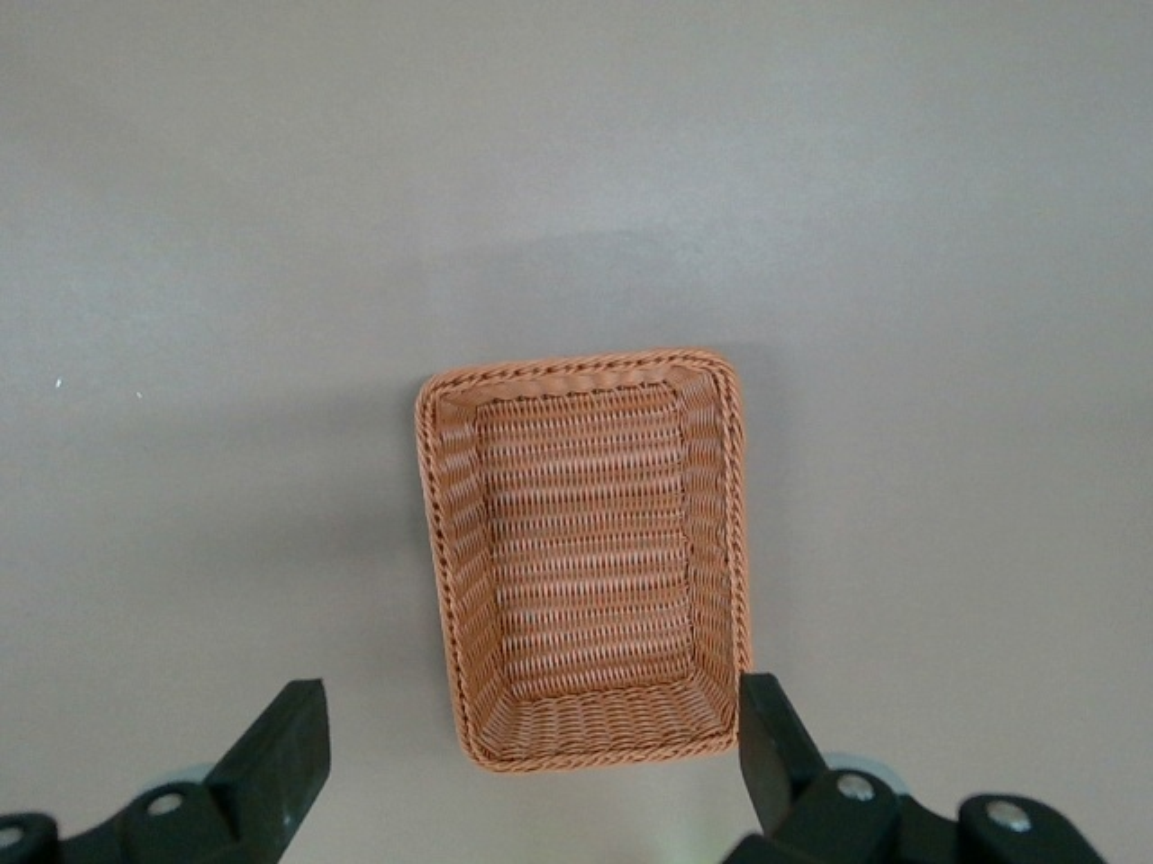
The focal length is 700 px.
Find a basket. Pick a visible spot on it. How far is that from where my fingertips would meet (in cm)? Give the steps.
Where the fingertips would meet: at (535, 688), depth ≈ 16.4 cm
Basket: at (582, 476), depth ≈ 57.9 cm
Ahead = object depth − fingertip depth = 57.9 − 16.4 = 41.5 cm
Right of the fingertips ≈ 1.2 cm
Down from the fingertips ≈ -2.6 cm
Total distance = √(ahead² + right² + down²) = √(41.5² + 1.2² + (-2.6)²) = 41.6 cm
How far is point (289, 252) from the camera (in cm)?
54.7
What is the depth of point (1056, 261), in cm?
55.4
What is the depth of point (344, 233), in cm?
54.4
